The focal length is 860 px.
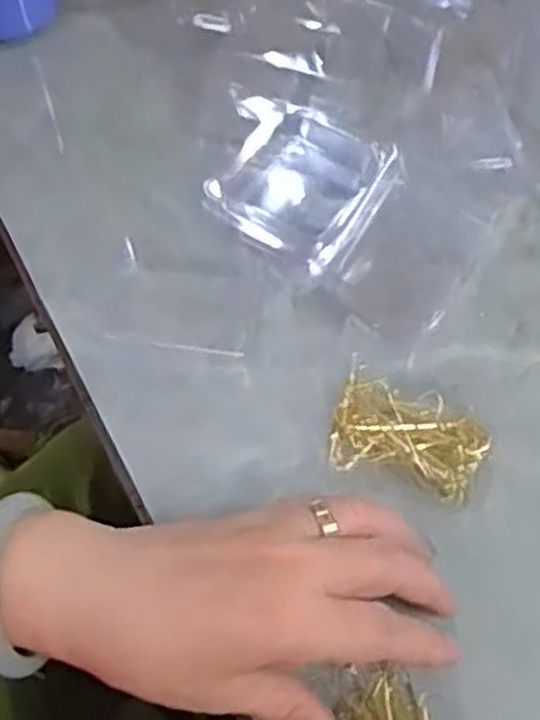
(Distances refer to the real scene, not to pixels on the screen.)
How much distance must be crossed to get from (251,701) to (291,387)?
148 millimetres

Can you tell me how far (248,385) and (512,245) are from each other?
16.1 centimetres

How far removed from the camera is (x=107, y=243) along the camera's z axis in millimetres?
455

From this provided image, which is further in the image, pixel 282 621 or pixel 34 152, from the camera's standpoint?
pixel 34 152

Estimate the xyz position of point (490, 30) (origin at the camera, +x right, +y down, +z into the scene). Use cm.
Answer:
(13.2, -19.8, 51.6)

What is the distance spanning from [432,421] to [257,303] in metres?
0.105

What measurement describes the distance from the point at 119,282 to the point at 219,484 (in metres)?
0.124

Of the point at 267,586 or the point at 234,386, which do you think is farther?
the point at 234,386

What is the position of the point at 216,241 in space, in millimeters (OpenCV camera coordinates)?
(-29, -63, 452)

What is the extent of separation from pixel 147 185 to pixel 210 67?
9.6cm

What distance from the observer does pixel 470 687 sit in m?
0.356

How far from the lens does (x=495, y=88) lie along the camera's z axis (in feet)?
1.618

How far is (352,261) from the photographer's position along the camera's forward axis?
44.4cm

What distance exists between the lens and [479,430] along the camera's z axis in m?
0.401

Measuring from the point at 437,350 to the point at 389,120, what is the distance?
0.143 m

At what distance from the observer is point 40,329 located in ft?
2.498

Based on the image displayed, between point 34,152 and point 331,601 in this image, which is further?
point 34,152

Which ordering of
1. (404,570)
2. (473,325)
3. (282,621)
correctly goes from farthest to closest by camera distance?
(473,325), (404,570), (282,621)

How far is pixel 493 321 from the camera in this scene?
1.436 ft

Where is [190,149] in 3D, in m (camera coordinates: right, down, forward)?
(-0.046, -0.122, 0.489)

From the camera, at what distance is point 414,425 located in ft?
1.312

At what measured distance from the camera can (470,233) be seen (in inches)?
18.03

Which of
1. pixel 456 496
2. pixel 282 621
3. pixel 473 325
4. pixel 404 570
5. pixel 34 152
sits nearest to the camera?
pixel 282 621
